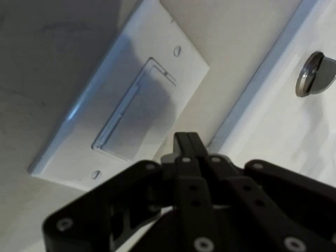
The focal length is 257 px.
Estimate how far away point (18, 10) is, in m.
0.112
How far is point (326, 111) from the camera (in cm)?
47.8
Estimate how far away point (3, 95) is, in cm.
12.1
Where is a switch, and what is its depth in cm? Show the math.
Location: (126, 126)
Edge pixels: (74, 187), (180, 29)
Size in pixels = sqrt((180 - 74)^2 + (187 - 29)^2) = 190 px
True size: about 12.2 cm
Depth = focal length * true size / size in pixels = 257 * 12.2 / 190 = 16.5 cm
